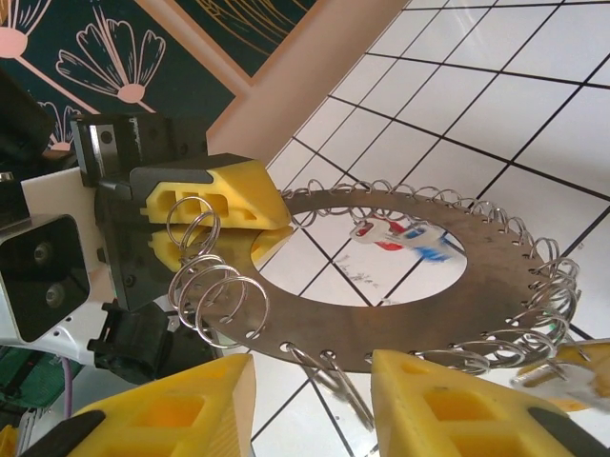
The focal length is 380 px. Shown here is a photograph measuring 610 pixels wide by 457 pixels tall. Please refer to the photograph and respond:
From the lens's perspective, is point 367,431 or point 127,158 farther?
point 367,431

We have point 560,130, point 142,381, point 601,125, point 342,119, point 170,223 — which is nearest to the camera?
point 170,223

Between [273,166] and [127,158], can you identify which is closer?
[127,158]

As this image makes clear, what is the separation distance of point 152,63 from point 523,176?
570mm

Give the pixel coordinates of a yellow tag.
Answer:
(572, 367)

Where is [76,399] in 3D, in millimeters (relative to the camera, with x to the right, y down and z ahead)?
(-449, 329, 734)

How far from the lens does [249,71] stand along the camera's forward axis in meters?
0.673

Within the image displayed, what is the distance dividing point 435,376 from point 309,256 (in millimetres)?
425

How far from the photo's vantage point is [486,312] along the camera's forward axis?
0.112 metres

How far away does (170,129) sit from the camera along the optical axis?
20.5 centimetres

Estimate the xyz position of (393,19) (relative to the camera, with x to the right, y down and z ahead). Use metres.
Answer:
(0.162, -0.390, 0.683)

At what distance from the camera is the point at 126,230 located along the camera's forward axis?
0.608 ft

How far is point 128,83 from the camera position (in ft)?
2.006

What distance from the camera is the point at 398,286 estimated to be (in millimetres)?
384

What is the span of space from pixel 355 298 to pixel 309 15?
20.90 inches

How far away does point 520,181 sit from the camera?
0.352 metres

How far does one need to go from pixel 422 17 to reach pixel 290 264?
1.512 ft

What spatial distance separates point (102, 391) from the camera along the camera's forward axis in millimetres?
675
